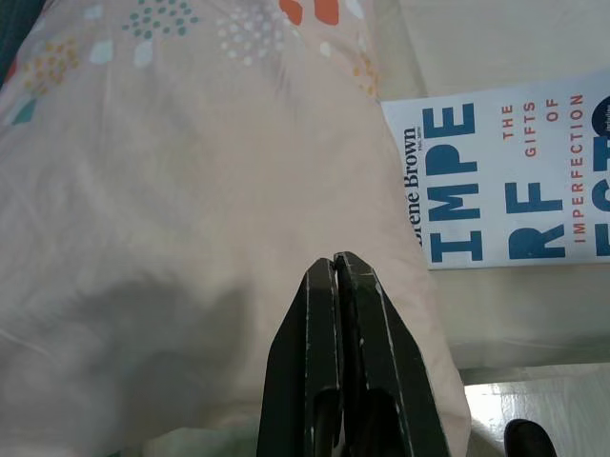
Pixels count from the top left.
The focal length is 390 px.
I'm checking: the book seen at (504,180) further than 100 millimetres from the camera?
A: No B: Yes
B
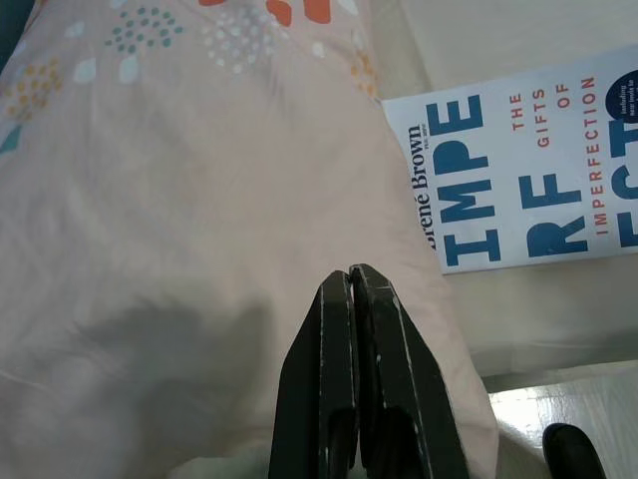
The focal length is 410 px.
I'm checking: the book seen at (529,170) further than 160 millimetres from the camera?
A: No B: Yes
B
